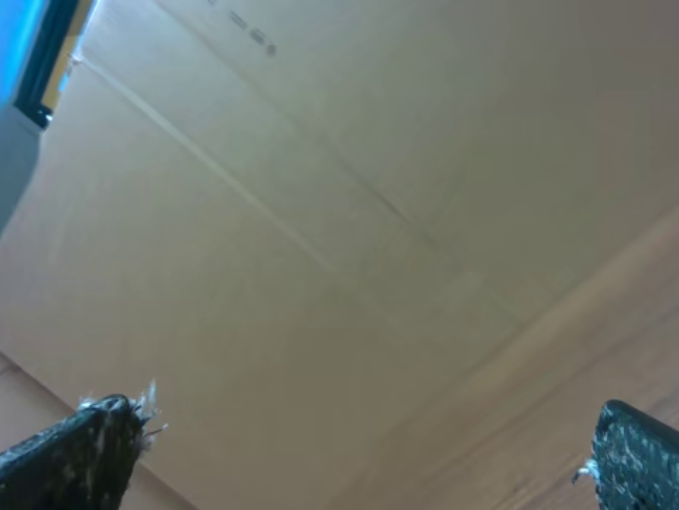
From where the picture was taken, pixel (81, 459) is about 3.1 inches away.
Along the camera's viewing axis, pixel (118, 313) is 34.3 inches out.
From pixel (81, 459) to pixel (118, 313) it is 34.4 inches.
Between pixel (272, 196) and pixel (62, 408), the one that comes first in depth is pixel (272, 196).
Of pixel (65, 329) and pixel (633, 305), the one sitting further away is pixel (65, 329).
